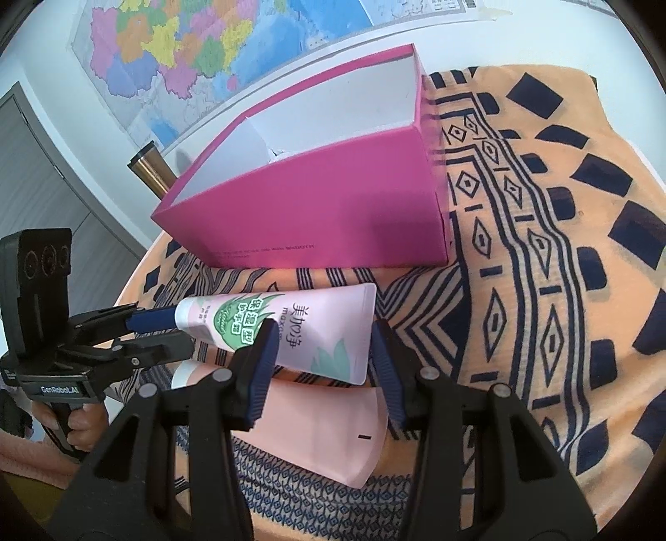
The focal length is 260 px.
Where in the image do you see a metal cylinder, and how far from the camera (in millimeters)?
(152, 171), 461 millimeters

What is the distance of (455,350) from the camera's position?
4.89 inches

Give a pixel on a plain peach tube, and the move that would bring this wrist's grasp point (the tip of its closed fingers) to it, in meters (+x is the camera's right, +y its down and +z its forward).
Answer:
[321, 428], offset (-0.002, 0.056, -0.009)

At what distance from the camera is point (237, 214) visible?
184 millimetres

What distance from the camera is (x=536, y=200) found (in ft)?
0.47

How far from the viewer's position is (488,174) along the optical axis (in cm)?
18.9

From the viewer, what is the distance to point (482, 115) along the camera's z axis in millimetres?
237

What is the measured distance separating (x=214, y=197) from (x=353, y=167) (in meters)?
0.11

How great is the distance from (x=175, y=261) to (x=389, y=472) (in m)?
0.42

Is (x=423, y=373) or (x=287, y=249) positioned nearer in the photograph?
(x=423, y=373)

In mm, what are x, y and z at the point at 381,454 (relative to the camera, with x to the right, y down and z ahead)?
(31, 101, 104)

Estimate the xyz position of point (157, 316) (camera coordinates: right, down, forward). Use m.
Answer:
(-0.130, 0.043, 0.168)

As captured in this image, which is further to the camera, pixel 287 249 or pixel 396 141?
pixel 287 249

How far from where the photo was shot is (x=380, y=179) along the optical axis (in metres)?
0.12

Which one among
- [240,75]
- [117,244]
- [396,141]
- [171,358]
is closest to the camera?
[396,141]

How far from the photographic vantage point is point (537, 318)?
0.11 metres

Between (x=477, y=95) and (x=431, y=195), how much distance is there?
0.812 feet

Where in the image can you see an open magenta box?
[324,216]

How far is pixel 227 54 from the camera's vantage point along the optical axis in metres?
0.32

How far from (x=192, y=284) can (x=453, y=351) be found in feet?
1.02
